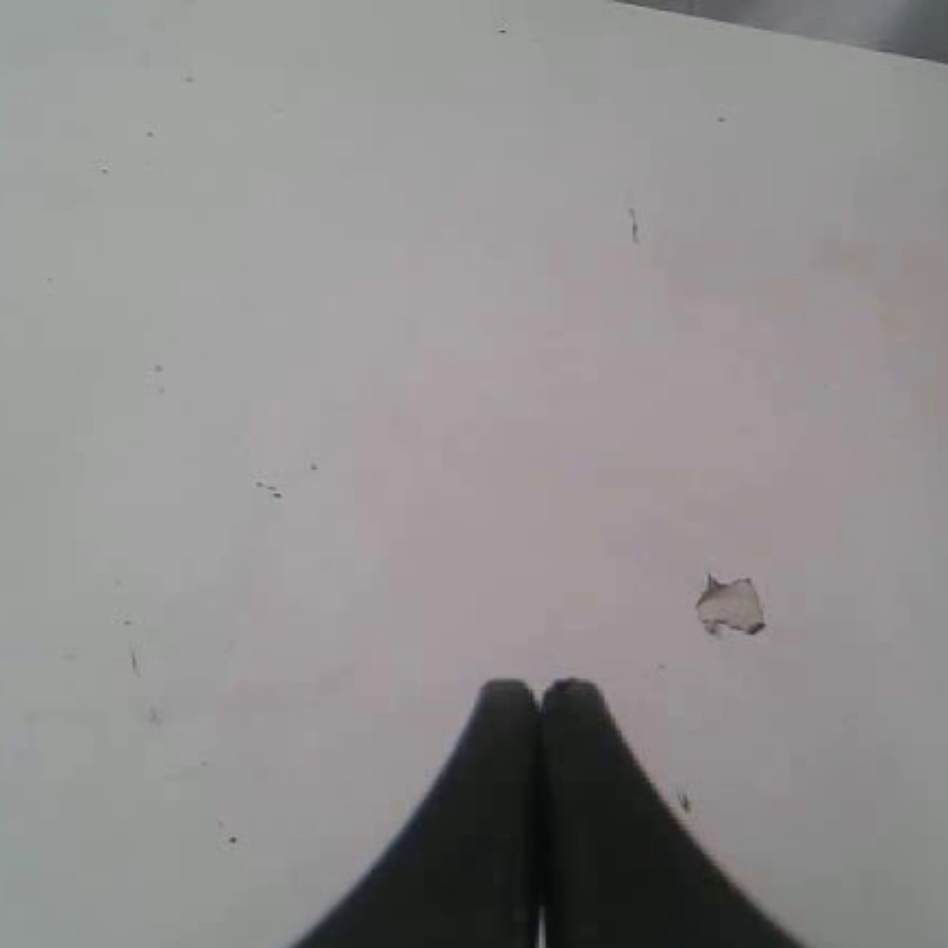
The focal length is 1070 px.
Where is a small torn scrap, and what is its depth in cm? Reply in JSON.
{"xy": [729, 603], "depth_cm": 31.9}
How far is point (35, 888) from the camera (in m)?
0.228
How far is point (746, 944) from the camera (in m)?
0.069
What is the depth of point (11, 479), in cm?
30.6
